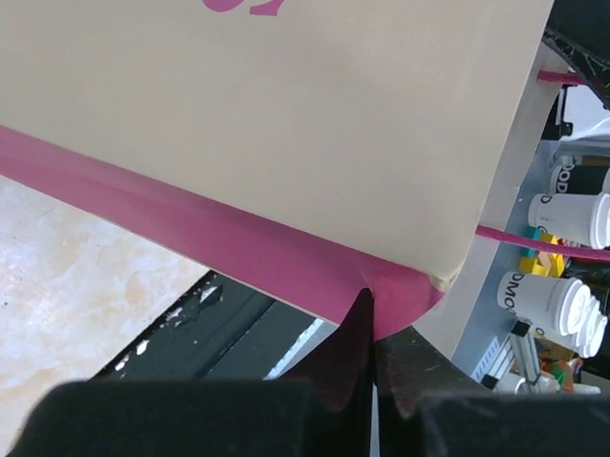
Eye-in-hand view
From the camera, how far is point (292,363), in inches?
Approximately 18.5 in.

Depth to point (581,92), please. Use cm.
Close to 40.9 cm.

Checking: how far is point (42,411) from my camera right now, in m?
Approximately 0.035 m.

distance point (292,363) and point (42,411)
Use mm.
Estimated: 450 mm.

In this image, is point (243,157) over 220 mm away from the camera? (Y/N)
N

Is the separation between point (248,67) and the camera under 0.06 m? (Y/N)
N

